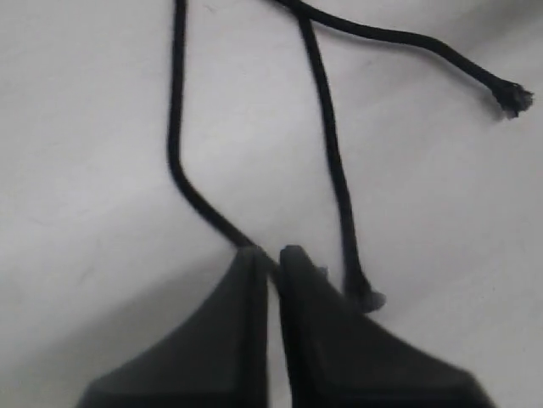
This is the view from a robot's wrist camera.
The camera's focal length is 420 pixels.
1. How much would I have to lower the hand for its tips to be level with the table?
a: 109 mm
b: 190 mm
a
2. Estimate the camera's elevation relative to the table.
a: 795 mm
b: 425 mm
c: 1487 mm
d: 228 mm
d
